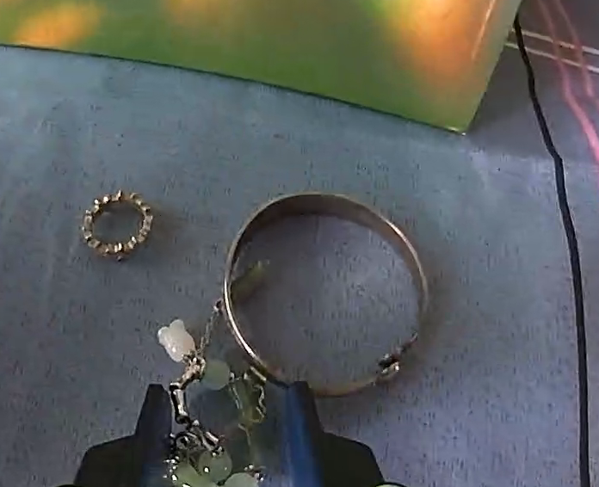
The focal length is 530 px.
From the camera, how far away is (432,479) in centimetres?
12.5

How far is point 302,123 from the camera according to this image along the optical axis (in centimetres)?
18.6

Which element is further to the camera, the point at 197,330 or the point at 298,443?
the point at 197,330

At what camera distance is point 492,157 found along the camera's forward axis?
0.609ft

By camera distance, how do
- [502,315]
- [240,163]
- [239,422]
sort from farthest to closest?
[240,163]
[502,315]
[239,422]

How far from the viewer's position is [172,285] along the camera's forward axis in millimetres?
148

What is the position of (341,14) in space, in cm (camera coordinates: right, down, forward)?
(1.5, -7.3, 15.7)

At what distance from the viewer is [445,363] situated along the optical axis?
143 mm

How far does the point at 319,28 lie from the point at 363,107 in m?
0.038

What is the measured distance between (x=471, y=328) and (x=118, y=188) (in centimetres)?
11.8

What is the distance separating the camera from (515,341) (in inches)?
5.83

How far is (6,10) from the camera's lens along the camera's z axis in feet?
0.592

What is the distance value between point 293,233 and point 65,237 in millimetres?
71

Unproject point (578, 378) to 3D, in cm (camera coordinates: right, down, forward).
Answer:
(8.7, 4.0, 14.3)

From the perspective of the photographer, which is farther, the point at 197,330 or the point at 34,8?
the point at 34,8

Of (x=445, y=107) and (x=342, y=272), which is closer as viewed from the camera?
(x=342, y=272)

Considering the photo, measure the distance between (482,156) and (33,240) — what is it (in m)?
0.157

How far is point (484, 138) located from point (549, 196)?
33mm

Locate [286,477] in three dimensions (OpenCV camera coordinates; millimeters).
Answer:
(-2, 57, 122)

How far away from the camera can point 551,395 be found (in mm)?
140

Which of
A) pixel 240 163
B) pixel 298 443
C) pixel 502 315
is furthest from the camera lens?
pixel 240 163

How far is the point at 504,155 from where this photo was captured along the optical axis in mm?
186

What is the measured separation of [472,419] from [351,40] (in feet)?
0.400
